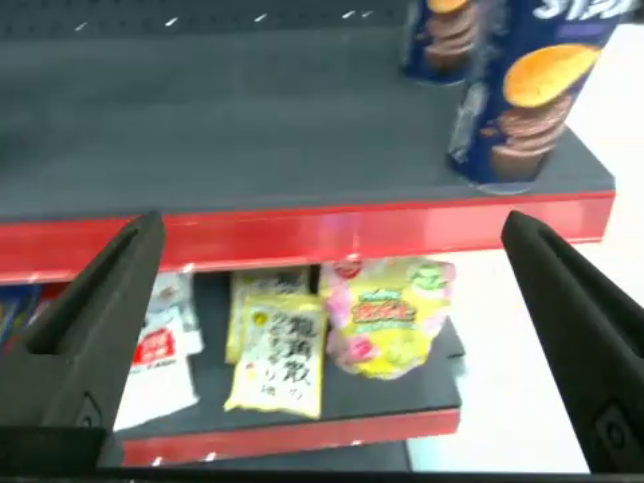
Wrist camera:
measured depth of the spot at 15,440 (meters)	0.061
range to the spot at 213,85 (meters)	0.415
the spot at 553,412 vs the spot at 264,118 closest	spot at 264,118
